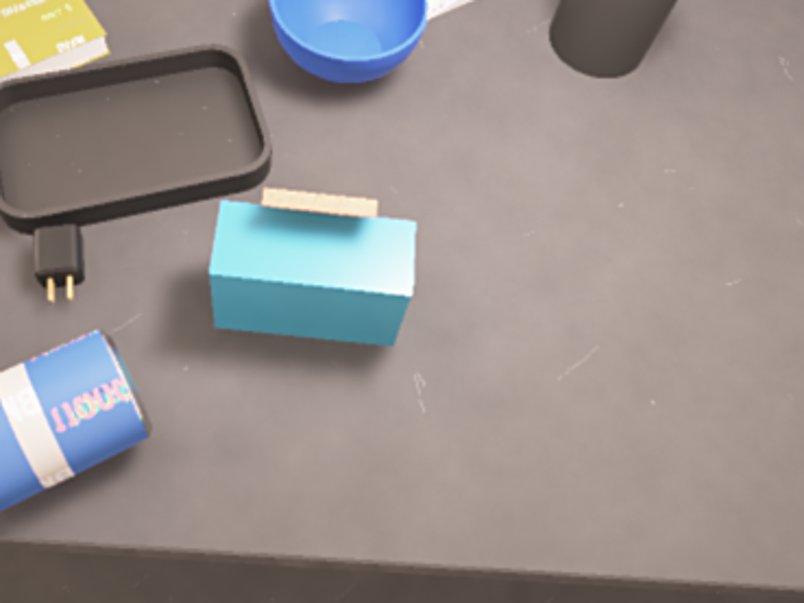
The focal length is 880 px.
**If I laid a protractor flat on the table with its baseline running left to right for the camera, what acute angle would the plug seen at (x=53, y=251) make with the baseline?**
78°.

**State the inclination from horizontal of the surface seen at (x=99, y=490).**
0°.

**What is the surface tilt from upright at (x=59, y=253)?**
90°.

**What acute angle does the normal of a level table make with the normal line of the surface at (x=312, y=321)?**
90°.

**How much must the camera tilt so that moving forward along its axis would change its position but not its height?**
63°.

